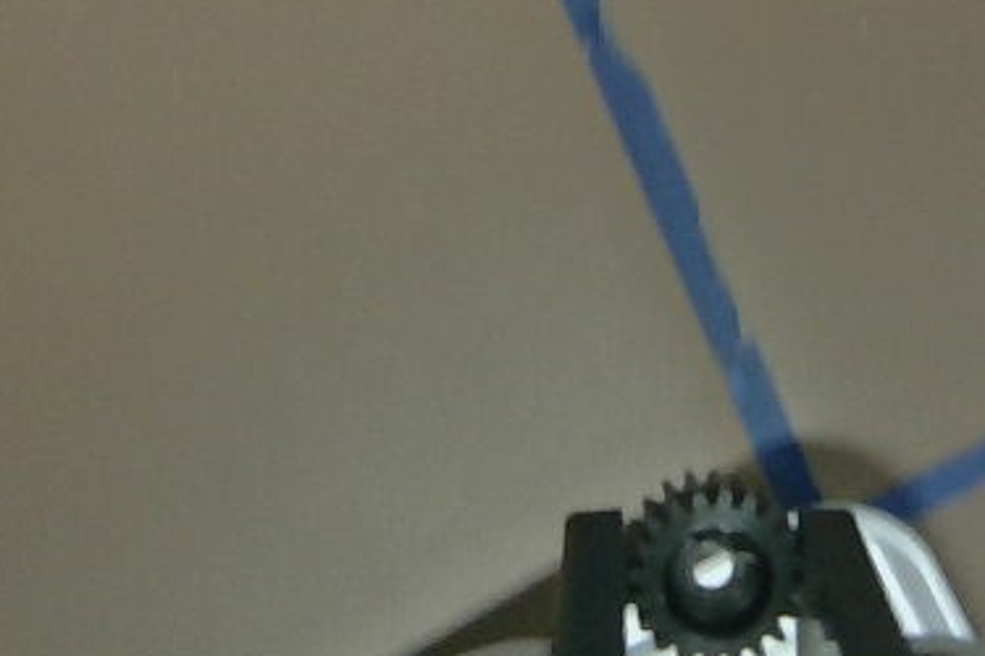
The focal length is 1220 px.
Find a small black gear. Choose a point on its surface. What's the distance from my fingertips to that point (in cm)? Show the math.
Where the fingertips would meet: at (709, 589), depth ≈ 16.0 cm
Small black gear: at (715, 568), depth ≈ 14.3 cm
Forward = object depth - fingertip depth = 14.3 - 16.0 = -1.7 cm
Right of the fingertips ≈ -0.1 cm
Down from the fingertips ≈ -0.9 cm
Straight-line distance = sqrt(forward^2 + right^2 + down^2) = sqrt((-1.7)^2 + (-0.1)^2 + (-0.9)^2) = 1.9 cm
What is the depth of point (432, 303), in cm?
26.1
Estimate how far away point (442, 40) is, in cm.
24.9
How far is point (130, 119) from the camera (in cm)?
24.5
